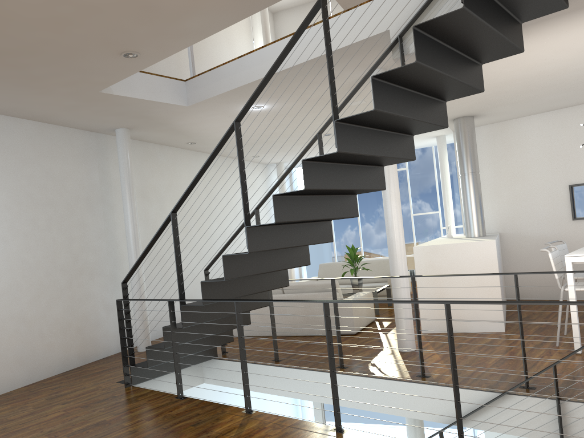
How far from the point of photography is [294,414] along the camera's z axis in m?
9.16

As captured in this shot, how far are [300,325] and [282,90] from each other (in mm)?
2411

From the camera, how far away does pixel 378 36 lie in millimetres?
3541

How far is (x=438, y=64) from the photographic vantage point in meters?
2.56

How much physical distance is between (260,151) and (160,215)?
2.10 metres

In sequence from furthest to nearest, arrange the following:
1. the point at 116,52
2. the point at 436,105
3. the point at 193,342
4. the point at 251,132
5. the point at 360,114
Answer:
the point at 251,132, the point at 193,342, the point at 116,52, the point at 436,105, the point at 360,114

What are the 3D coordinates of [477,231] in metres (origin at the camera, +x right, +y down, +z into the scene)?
(2.07, 0.00, 5.64)

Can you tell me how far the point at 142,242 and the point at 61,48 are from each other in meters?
3.12

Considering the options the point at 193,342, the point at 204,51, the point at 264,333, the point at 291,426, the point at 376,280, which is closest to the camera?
the point at 291,426

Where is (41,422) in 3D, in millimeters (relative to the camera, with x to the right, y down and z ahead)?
(-1685, 1278, 3400)

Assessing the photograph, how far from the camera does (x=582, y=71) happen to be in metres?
4.24

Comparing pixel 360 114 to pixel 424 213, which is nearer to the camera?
pixel 360 114

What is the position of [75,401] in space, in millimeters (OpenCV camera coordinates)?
(-1633, 1275, 3814)

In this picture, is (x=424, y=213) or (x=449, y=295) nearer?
(x=449, y=295)

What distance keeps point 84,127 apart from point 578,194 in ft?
18.1

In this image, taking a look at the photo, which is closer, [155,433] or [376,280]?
[155,433]

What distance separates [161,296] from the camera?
6.23 m

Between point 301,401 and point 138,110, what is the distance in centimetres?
629

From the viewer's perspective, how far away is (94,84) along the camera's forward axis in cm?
394

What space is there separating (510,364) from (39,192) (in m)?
4.31

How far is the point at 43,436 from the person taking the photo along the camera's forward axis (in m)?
3.13

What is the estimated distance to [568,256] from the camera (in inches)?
145

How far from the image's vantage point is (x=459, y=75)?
277 cm
